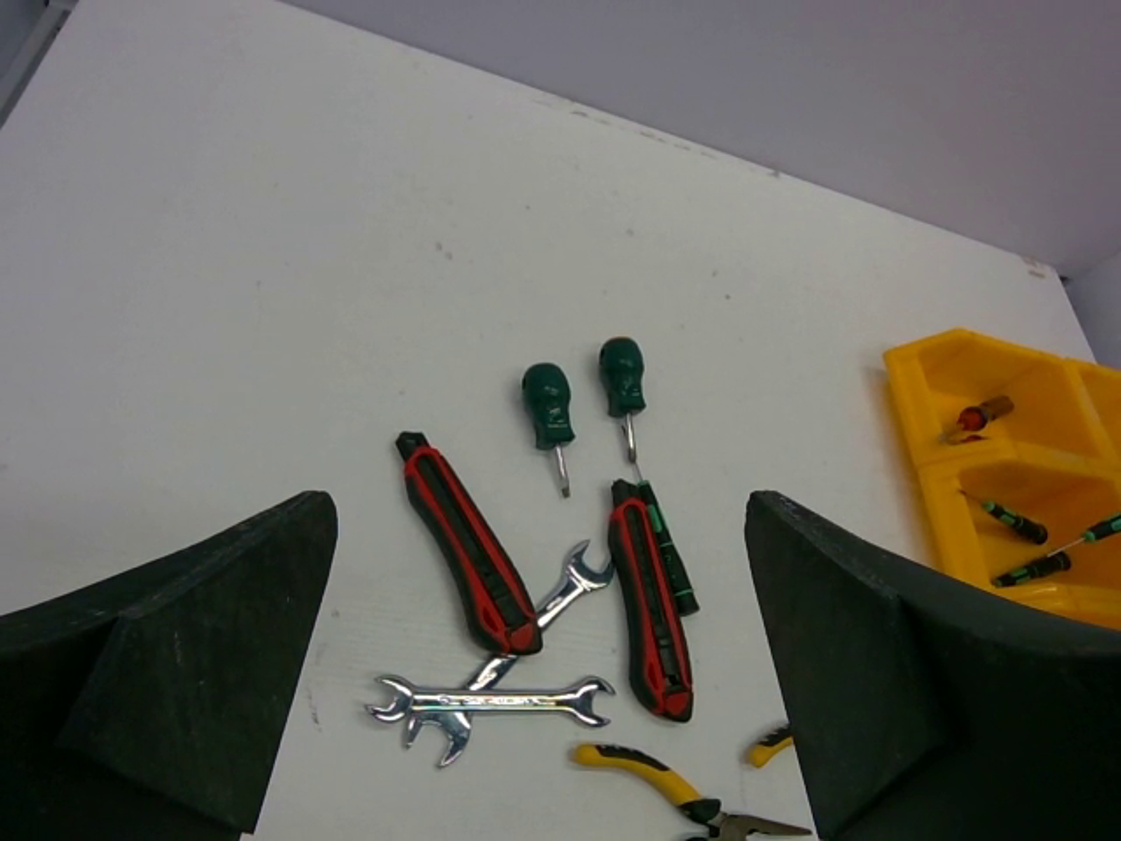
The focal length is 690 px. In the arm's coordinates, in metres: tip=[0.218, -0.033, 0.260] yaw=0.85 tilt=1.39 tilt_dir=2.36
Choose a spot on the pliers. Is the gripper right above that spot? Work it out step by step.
Pliers: at (703, 810)
Spot straight below the gripper: (384, 682)
Gap right in the image ≈ 0.190 m
Gap up in the image ≈ -0.063 m
Image right, in the arm's axes = (cos(yaw), sin(yaw)) = (cos(0.85), sin(0.85)) = (0.660, 0.751)
Image up, in the arm's axes = (-sin(yaw), cos(yaw)) = (-0.751, 0.660)
Move = gap right × image right + gap up × image up = 0.190 × (0.660, 0.751) + (-0.063) × (-0.751, 0.660) = (0.173, 0.101) m
Target = tip + move = (0.218, -0.033) + (0.173, 0.101) = (0.391, 0.068) m
Length of the move = √(0.173² + 0.101²) = 0.200 m
Lined up (within 0.02 m)? 0.200 ≥ 0.02, so no
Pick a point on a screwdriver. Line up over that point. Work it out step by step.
Screwdriver: at (547, 393)
Spot straight below the gripper: (384, 682)
Gap right in the image ≈ 0.084 m
Gap up in the image ≈ 0.191 m
Image right, in the arm's axes = (cos(yaw), sin(yaw)) = (cos(0.85), sin(0.85)) = (0.660, 0.751)
Image up, in the arm's axes = (-sin(yaw), cos(yaw)) = (-0.751, 0.660)
Move = gap right × image right + gap up × image up = 0.084 × (0.660, 0.751) + 0.191 × (-0.751, 0.660) = (-0.088, 0.189) m
Target = tip + move = (0.218, -0.033) + (-0.088, 0.189) = (0.130, 0.156) m
Length of the move = √((-0.088)² + 0.189²) = 0.208 m
Lined up before the move (within 0.02 m)? 0.208 ≥ 0.02, so no
